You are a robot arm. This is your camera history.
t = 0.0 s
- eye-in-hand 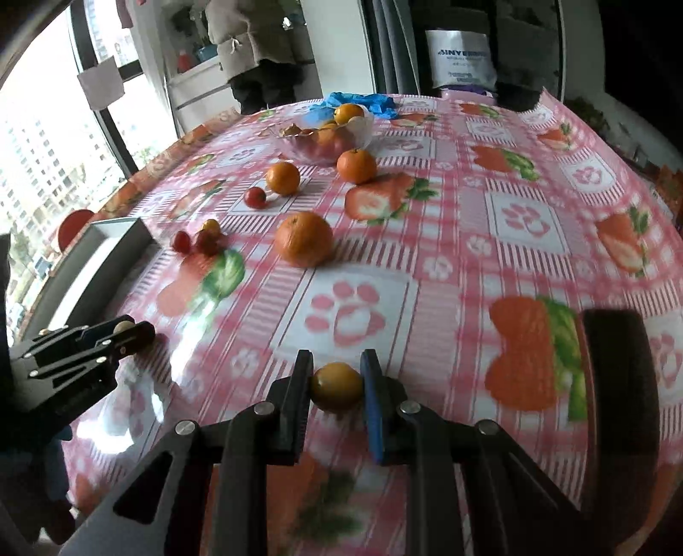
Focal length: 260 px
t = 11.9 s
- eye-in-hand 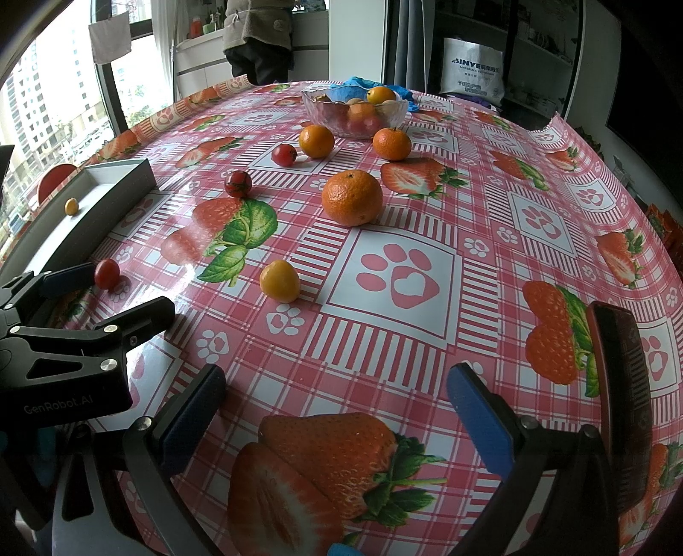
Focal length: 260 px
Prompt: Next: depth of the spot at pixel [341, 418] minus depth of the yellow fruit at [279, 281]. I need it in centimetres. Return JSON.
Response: {"estimate_cm": -2.4}

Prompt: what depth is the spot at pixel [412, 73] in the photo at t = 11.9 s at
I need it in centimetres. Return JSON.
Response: {"estimate_cm": 84.0}

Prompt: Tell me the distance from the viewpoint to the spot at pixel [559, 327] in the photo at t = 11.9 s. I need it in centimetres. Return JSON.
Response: {"estimate_cm": 12.5}

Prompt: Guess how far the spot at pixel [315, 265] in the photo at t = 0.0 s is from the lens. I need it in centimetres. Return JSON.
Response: {"estimate_cm": 17.7}

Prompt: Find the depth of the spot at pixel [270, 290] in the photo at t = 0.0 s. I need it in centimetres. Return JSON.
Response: {"estimate_cm": 17.8}

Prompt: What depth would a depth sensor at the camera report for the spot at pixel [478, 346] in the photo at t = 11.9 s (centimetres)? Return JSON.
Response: {"estimate_cm": 12.2}

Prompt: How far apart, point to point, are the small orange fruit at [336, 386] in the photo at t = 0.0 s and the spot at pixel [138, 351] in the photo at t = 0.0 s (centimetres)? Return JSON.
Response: {"estimate_cm": 15.6}

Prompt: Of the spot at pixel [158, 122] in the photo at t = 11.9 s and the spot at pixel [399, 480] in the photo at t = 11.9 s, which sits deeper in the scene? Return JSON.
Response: {"estimate": "spot at pixel [158, 122] in the photo at t = 11.9 s"}

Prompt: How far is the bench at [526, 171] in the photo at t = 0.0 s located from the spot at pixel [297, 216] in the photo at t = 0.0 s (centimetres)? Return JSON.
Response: {"estimate_cm": 26.9}

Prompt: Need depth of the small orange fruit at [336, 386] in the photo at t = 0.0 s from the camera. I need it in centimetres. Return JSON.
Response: {"estimate_cm": 10.1}

